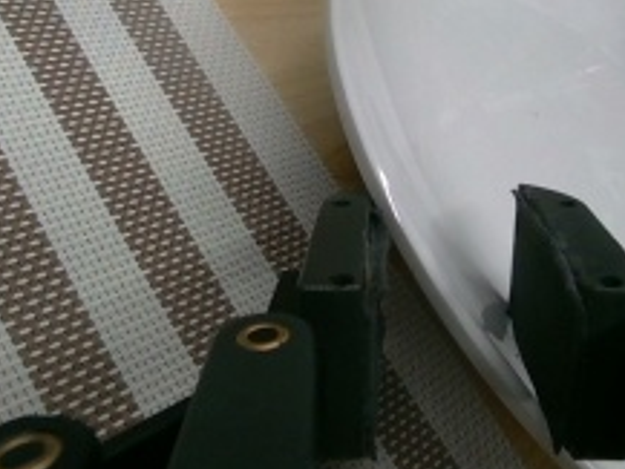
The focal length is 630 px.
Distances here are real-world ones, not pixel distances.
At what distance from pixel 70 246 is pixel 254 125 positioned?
0.160 feet

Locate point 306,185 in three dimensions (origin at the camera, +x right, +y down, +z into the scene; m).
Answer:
(-0.001, -0.011, 0.139)

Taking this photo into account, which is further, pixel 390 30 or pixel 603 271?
pixel 390 30

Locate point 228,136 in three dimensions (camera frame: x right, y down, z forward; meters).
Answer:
(-0.018, -0.021, 0.137)

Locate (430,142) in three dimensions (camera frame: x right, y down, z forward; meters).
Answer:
(0.028, -0.022, 0.146)

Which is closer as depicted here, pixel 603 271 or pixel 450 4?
pixel 603 271

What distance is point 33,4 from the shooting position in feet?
0.437

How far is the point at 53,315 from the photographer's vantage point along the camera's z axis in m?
0.106

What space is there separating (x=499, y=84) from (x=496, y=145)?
0.88 inches

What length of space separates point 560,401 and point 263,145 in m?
0.086

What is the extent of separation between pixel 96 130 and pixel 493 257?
0.085 metres

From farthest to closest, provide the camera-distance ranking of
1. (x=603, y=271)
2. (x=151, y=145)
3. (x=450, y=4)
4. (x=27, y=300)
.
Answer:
(x=450, y=4) → (x=151, y=145) → (x=27, y=300) → (x=603, y=271)

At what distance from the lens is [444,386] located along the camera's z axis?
0.421 ft

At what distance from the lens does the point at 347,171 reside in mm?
146

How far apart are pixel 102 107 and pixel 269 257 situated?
44 mm

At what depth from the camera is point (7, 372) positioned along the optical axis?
9.9 cm

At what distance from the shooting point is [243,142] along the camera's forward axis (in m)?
0.138

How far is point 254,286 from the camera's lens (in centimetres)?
12.2

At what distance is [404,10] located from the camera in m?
0.158

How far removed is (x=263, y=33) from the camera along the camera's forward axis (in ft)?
0.517

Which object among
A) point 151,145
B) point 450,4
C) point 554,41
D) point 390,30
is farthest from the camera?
point 554,41

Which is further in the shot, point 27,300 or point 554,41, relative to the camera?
point 554,41
